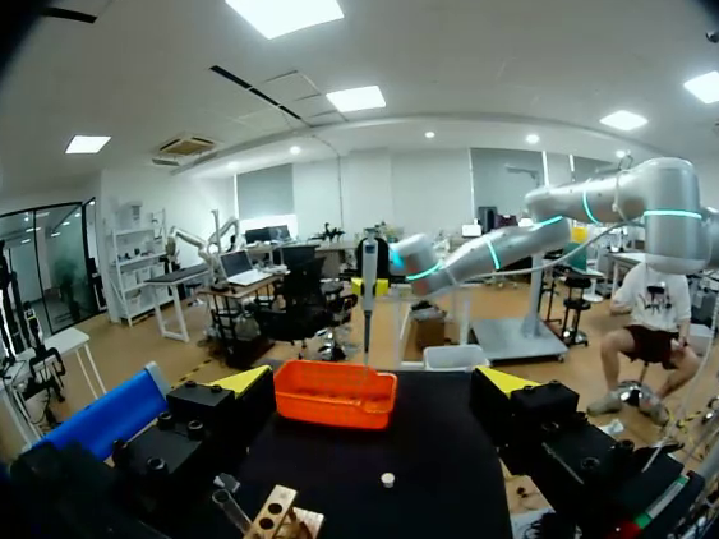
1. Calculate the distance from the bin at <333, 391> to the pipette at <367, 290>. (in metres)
About 0.362 m
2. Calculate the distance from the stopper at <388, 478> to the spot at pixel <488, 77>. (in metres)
About 3.097 m
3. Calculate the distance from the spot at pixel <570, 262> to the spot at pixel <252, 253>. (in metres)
About 5.415 m
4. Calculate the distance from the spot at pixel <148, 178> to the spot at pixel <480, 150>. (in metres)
About 6.436 m
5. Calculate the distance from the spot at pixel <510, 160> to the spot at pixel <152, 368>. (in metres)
About 5.920 m
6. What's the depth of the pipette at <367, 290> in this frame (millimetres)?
About 470 mm
